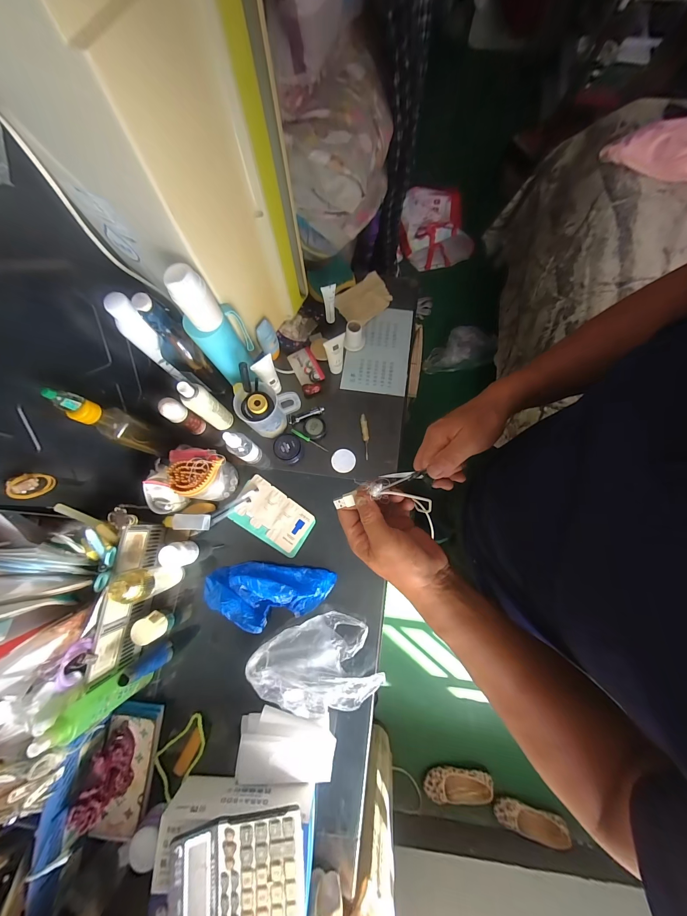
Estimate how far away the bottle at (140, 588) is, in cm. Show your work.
Opposite edges: (106, 590), (183, 578)
Physical span parallel to the image plane ≈ 12.9 cm
Span in the image = sqrt((183 - 106)^2 + (590 - 578)^2) = 78 px
Focal length ≈ 310 px
Depth = focal length * physical span / span in the image = 310 * 12.9 / 78 = 51.3 cm
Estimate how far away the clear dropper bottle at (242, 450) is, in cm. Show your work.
Opposite edges: (222, 434), (261, 460)
Physical span parallel to the image plane ≈ 8.8 cm
Span in the image = sqrt((261 - 222)^2 + (460 - 434)^2) = 47 px
Depth = focal length * physical span / span in the image = 310 * 8.8 / 47 = 58.0 cm
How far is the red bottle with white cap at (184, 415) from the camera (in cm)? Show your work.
Opposite edges: (159, 401), (203, 433)
Physical span parallel to the image plane ≈ 10.5 cm
Span in the image = sqrt((203 - 159)^2 + (433 - 401)^2) = 54 px
Depth = focal length * physical span / span in the image = 310 * 10.5 / 54 = 60.3 cm
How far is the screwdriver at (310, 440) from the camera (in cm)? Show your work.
Opposite edges: (291, 429), (327, 452)
Physical span parallel to the image plane ≈ 8.9 cm
Span in the image = sqrt((327 - 291)^2 + (452 - 429)^2) = 43 px
Depth = focal length * physical span / span in the image = 310 * 8.9 / 43 = 64.2 cm
